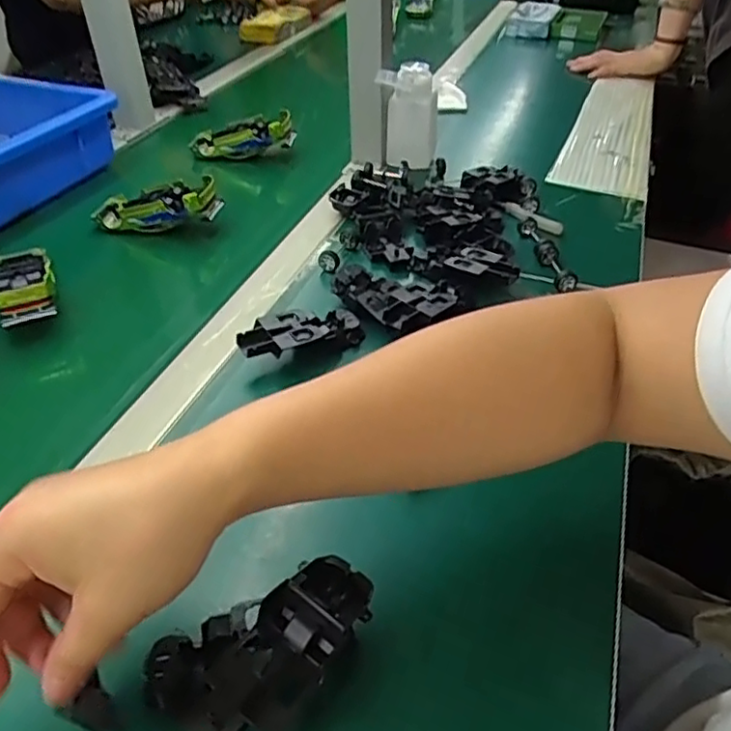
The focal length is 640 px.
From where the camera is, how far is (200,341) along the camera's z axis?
50.8cm

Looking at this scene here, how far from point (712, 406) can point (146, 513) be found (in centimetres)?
23.5

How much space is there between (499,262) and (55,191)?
0.474 meters

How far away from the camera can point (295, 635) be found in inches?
12.05

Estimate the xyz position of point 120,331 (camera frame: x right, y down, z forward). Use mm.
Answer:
(-223, -31, 581)

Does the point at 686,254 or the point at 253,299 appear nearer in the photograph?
the point at 253,299

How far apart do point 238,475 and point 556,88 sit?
956mm

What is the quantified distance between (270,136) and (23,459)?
0.450 m

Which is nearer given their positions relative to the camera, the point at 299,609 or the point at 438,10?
the point at 299,609

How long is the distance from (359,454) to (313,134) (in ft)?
3.760

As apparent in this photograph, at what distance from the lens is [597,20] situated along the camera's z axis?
1.190 meters

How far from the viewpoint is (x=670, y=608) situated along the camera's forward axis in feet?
2.049

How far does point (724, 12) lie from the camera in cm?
102.3

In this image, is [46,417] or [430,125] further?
[430,125]

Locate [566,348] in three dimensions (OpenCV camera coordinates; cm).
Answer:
(9.5, -0.8, 30.0)

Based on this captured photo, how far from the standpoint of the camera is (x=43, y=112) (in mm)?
763

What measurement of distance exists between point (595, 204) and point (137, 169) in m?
0.621

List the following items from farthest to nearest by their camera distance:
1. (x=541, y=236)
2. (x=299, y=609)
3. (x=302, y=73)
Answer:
1. (x=302, y=73)
2. (x=541, y=236)
3. (x=299, y=609)

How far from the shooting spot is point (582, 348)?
0.984 feet

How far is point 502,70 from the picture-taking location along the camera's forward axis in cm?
103.0

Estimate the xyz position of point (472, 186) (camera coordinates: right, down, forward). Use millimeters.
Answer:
(113, -188, 669)

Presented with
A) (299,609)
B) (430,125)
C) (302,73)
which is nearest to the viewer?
(299,609)

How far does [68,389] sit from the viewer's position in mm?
555
